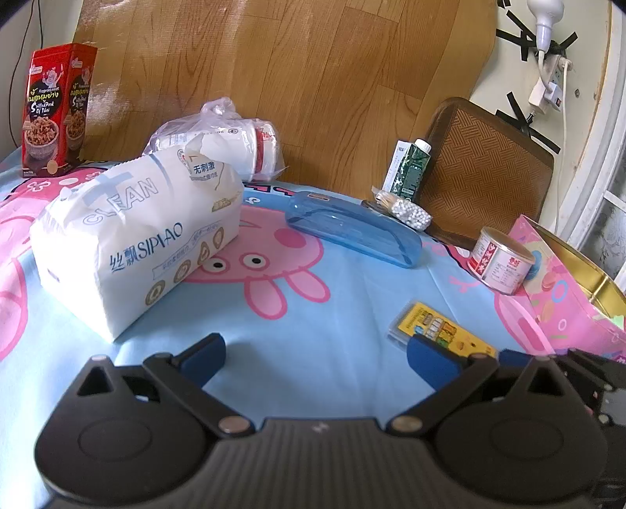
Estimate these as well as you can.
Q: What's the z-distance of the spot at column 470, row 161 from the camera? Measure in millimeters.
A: 462 mm
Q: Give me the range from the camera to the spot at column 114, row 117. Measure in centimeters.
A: 36.1 cm
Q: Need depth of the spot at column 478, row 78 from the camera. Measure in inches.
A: 15.1 in
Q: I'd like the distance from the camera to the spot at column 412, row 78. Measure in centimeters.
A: 39.0 cm
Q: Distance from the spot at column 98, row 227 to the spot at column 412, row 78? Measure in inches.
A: 19.0 in
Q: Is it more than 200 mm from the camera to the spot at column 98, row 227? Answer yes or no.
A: no
